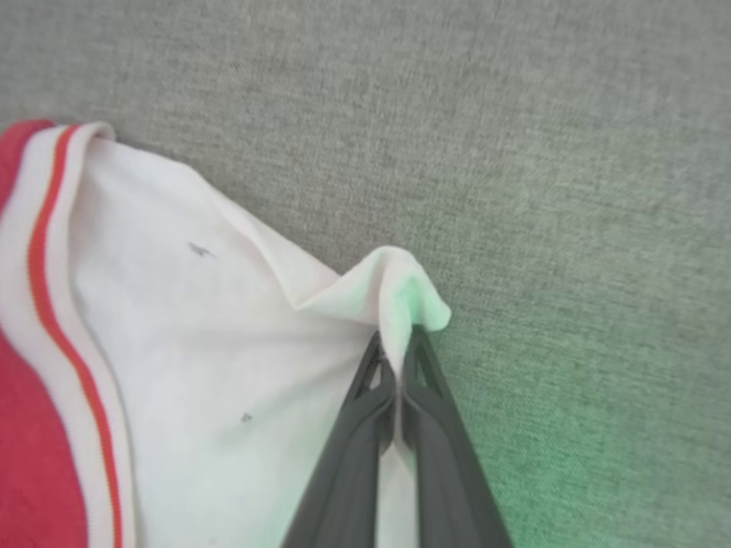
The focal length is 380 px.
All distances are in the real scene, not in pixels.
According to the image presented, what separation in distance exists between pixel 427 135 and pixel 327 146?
1.06 inches

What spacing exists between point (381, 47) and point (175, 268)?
7.9 centimetres

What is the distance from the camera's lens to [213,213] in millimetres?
93

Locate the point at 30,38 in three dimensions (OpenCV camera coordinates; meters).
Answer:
(-0.103, -0.072, 0.115)

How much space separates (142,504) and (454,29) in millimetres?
150

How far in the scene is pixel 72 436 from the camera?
9.9 cm

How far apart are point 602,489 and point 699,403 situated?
33 millimetres

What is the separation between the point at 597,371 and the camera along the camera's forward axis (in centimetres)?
9.2

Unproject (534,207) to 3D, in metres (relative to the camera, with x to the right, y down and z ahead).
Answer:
(0.043, -0.017, 0.095)

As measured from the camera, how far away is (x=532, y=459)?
9.3 centimetres

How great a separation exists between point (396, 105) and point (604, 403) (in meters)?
0.094

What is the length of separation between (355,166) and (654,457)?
107 mm

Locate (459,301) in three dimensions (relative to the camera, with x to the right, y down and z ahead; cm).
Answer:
(2.4, 0.7, 9.6)

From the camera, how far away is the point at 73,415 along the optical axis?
0.099m

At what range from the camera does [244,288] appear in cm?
9.1

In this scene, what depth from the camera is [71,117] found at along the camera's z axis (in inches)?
4.19

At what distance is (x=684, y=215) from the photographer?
91 mm

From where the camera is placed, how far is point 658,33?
94 mm
